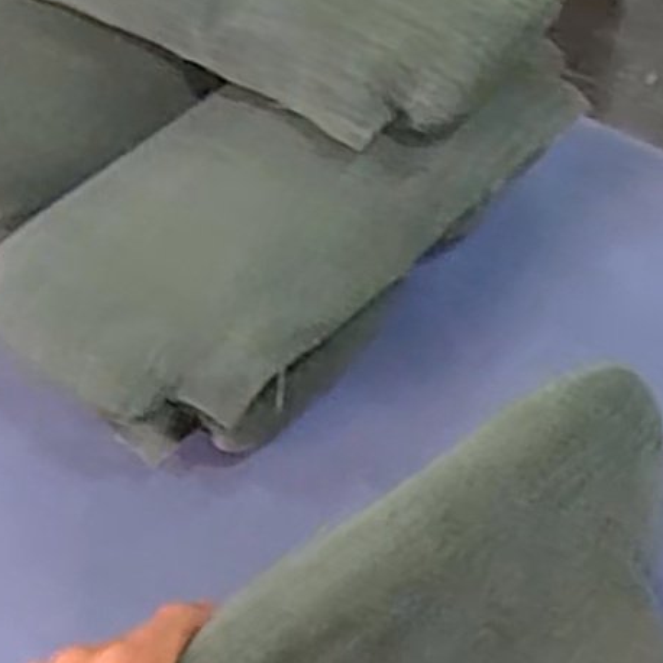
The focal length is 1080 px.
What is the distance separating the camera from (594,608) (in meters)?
0.606

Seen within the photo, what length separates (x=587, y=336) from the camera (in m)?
0.803

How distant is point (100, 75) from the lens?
0.821 m

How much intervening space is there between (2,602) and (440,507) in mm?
369

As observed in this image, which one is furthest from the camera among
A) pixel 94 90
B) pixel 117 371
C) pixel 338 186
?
pixel 94 90

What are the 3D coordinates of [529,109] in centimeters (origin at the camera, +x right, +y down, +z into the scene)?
(14.1, -15.9, 78.0)

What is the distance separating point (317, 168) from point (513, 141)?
5.83 inches

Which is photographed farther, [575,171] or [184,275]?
[575,171]

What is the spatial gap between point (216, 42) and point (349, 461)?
33.0cm

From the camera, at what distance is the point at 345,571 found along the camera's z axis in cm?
48.3

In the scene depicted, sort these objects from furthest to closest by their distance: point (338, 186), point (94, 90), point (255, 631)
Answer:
point (94, 90)
point (338, 186)
point (255, 631)

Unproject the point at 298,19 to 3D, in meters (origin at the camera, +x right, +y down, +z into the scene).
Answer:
(-0.024, -0.229, 0.792)

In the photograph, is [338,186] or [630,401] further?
[338,186]

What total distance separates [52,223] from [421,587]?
379 millimetres

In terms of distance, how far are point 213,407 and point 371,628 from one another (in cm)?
20.6

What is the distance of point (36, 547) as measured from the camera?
0.743 meters

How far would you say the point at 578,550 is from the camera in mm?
578

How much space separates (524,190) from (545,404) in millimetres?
354

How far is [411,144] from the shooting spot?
755 millimetres

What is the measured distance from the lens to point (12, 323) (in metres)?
0.688

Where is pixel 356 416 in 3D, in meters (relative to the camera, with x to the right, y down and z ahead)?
(0.018, 0.061, 0.781)

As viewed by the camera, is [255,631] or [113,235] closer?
[255,631]

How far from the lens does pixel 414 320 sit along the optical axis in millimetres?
820
